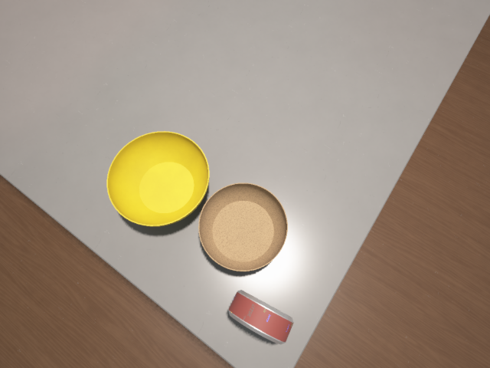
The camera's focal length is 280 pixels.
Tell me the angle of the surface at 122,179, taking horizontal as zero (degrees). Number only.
56
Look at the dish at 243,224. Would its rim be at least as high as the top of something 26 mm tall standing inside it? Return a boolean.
True
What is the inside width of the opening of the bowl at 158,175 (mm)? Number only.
154
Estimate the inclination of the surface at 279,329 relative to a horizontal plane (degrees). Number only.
35
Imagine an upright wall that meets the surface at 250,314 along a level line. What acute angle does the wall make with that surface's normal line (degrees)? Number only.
21
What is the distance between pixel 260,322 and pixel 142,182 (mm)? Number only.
297
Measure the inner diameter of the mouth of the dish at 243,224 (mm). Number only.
130
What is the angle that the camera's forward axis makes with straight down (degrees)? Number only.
20
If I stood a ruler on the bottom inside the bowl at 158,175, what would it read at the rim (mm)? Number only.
51
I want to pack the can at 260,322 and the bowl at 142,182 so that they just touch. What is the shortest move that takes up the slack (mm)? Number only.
129
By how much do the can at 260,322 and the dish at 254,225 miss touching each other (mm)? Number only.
24
